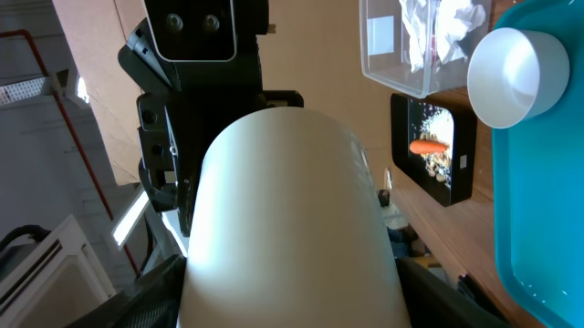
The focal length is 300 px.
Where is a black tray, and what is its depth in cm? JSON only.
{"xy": [408, 107], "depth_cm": 70.4}
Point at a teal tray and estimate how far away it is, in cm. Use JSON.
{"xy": [538, 148], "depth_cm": 37.1}
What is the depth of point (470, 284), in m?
0.563
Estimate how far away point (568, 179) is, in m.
0.339
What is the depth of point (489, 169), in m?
0.473
